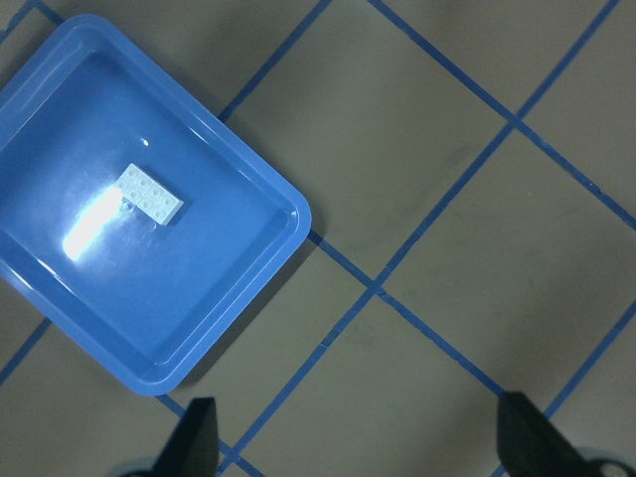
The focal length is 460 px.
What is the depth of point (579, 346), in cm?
50.7
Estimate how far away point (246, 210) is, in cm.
50.2
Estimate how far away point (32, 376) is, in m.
0.50
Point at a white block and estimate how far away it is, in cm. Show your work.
Position in the image: (153, 199)
Edge pixels: (122, 175), (174, 215)
Span in pixels = √((174 − 122)² + (215 − 175)²) = 66 px
Real span ≈ 6.7 cm
Depth = focal length × real span / span in pixels = 460 × 6.7 / 66 = 46.7 cm
